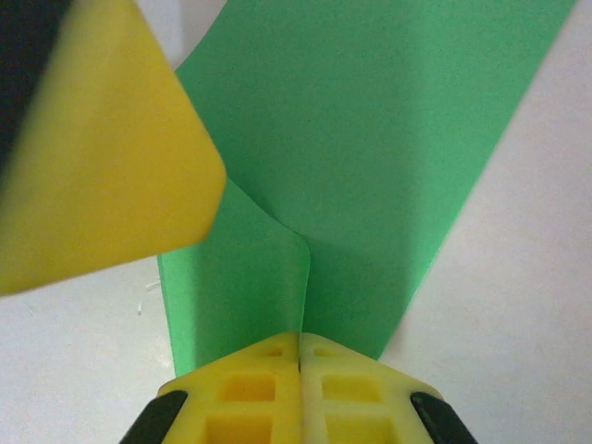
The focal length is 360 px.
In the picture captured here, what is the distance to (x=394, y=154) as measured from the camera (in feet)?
0.328

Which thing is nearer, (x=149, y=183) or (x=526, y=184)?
(x=149, y=183)

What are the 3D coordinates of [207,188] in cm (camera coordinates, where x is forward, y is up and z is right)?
(6.4, 0.6, -1.5)

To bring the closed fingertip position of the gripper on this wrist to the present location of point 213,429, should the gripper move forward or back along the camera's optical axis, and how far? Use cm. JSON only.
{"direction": "back", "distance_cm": 3.4}

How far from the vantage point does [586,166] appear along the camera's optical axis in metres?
0.086

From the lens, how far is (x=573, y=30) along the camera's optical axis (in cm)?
9.3

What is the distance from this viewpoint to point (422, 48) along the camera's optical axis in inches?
4.06

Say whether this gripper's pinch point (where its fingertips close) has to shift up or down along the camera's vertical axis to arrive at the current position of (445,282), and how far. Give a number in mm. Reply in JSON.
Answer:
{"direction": "up", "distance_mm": 18}

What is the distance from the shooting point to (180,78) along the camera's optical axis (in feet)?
0.412

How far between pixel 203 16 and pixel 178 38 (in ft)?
0.040

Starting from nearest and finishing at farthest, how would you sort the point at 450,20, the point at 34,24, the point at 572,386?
1. the point at 34,24
2. the point at 572,386
3. the point at 450,20

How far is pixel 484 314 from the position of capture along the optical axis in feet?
0.285

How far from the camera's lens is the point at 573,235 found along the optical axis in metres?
0.085

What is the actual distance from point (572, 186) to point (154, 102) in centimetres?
9.4

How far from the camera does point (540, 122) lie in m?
0.091

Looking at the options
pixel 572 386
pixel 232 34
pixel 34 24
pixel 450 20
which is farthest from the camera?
pixel 232 34

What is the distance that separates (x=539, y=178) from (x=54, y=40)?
0.100 meters

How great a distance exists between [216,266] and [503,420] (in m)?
0.081

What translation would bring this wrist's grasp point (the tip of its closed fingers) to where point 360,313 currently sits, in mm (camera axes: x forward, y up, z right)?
(1, 10, 16)

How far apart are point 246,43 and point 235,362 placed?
9.9 cm

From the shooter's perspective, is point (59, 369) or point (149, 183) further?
point (59, 369)

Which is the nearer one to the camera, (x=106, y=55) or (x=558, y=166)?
(x=106, y=55)

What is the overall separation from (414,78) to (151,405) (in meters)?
0.101

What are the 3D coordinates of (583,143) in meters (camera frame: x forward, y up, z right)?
(0.087, 0.019, 0.070)

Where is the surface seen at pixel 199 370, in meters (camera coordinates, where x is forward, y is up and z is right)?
(0.072, -0.029, -0.019)

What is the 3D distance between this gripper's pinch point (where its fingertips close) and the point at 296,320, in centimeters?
0.8

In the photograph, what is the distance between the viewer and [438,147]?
97 mm
